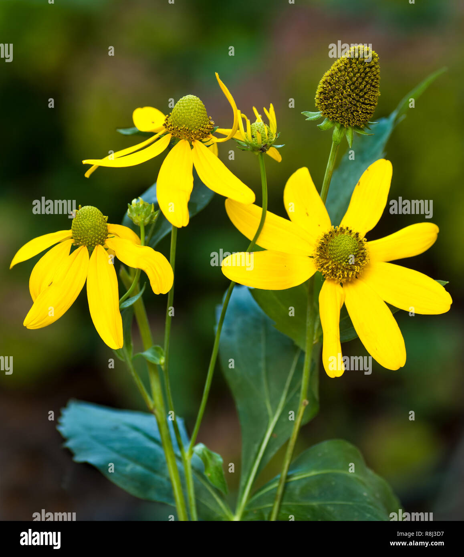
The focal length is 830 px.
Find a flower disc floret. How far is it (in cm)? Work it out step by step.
Pixel: (189, 120)
Opposite edges: (170, 113), (213, 128)
Span in pixels = √((213 - 170)² + (128 - 113)²) = 46 px
Real span ≈ 1.7 cm
Depth = focal length × real span / span in pixels = 830 × 1.7 / 46 = 30.7 cm
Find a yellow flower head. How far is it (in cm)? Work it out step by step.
Pixel: (341, 262)
Opposite edges: (227, 200), (442, 312)
Span in pixels = √((442 - 227)² + (312 - 200)²) = 242 px
Real span ≈ 8.9 cm
Depth = focal length × real span / span in pixels = 830 × 8.9 / 242 = 30.5 cm
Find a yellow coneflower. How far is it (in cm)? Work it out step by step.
Pixel: (89, 268)
Opposite edges: (29, 284), (164, 255)
Span in pixels = √((164 - 29)² + (284 - 255)²) = 138 px
Real span ≈ 4.9 cm
Depth = focal length × real span / span in pixels = 830 × 4.9 / 138 = 29.5 cm
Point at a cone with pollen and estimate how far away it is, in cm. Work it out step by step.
Pixel: (348, 93)
Opposite edges: (332, 138), (366, 47)
Span in pixels = √((366 - 332)² + (138 - 47)²) = 97 px
Real span ≈ 3.5 cm
Depth = focal length × real span / span in pixels = 830 × 3.5 / 97 = 29.9 cm
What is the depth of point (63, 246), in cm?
30.0
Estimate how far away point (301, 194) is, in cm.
30.5
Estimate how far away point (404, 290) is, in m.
0.30
